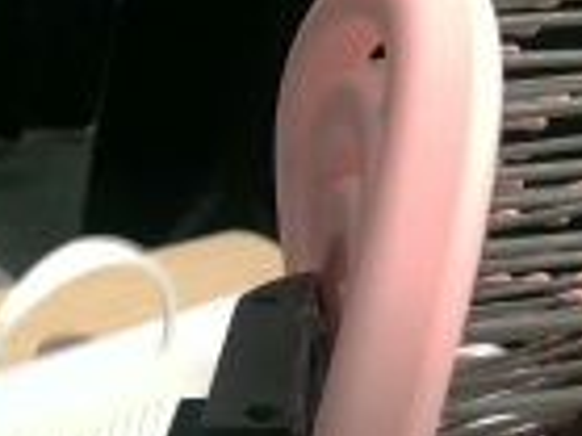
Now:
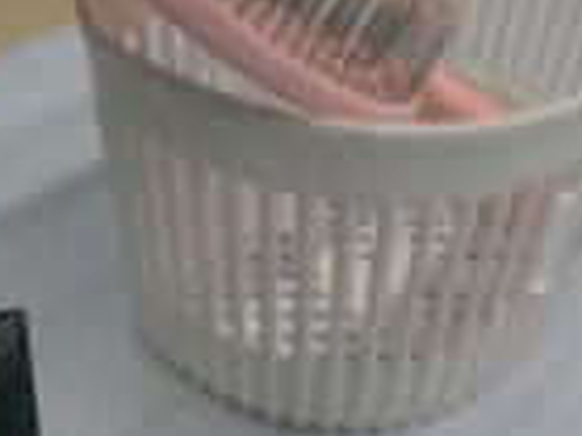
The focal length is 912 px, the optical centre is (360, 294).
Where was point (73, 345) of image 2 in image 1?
out of view
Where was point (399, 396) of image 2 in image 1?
out of view
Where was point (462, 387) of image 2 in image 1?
out of view
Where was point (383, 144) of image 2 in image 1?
out of view
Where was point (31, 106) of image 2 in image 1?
out of view
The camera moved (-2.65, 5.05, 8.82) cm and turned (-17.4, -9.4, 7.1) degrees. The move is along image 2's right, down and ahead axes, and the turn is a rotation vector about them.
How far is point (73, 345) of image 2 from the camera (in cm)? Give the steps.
Match in image 1: out of view, so can't triangulate
Depth ≈ 25.6 cm
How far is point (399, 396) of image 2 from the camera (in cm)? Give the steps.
Match in image 1: out of view, so can't triangulate
Depth ≈ 23.2 cm
